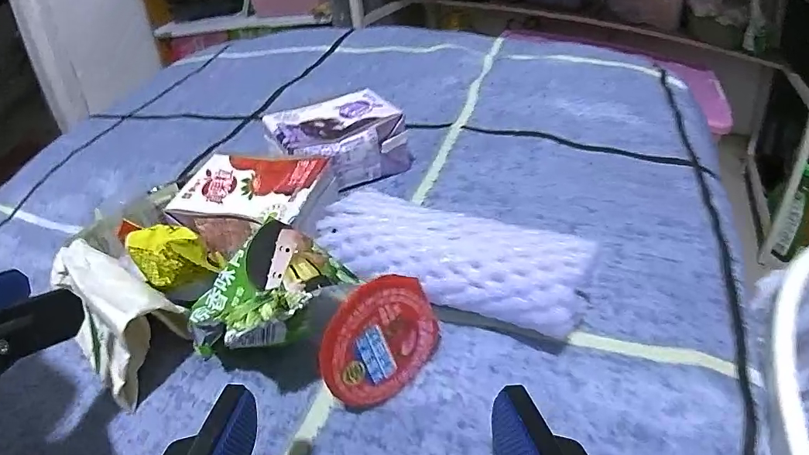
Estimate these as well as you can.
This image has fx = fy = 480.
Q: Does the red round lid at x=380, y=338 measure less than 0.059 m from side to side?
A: yes
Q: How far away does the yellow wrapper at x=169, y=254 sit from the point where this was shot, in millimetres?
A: 185 mm
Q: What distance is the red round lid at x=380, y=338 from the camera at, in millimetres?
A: 156 mm
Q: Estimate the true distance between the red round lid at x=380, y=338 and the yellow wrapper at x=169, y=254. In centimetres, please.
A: 9.6 cm
